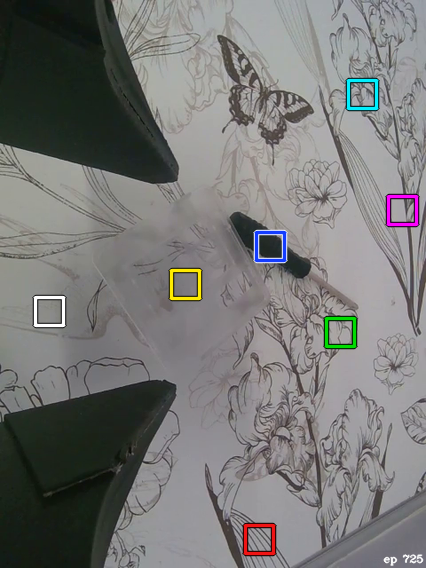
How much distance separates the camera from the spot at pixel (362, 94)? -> 30.2 cm
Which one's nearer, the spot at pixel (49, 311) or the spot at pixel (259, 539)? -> the spot at pixel (49, 311)
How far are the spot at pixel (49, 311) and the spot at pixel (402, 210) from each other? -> 31.4 cm
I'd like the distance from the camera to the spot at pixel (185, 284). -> 22.7 cm
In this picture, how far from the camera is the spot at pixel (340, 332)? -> 29.1 cm
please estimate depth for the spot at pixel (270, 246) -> 23.8 cm
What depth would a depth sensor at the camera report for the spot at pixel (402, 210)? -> 32.7 cm
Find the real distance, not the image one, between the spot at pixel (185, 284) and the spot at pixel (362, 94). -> 23.6 cm
